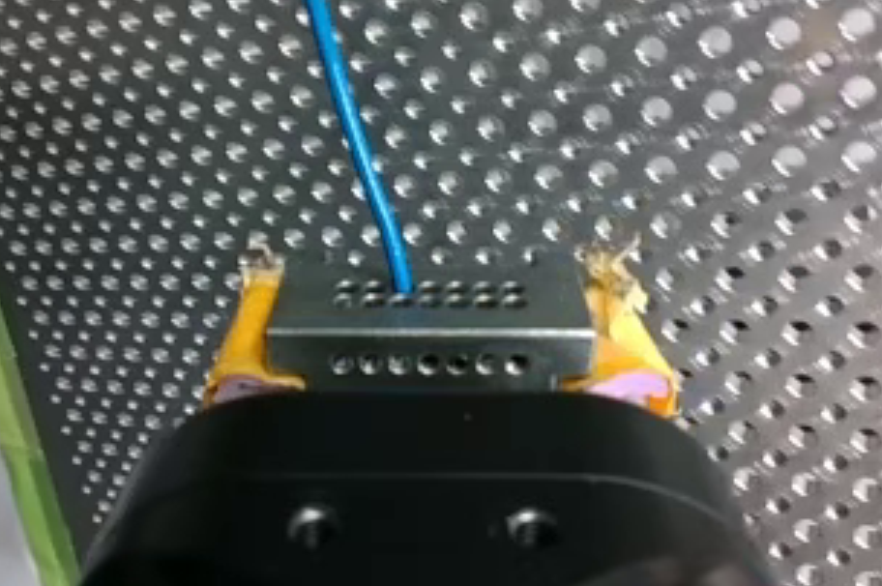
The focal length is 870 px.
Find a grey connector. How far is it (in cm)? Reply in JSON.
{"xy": [425, 346], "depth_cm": 11.0}
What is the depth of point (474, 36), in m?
0.311
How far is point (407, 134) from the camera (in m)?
0.337
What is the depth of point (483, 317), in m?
0.112
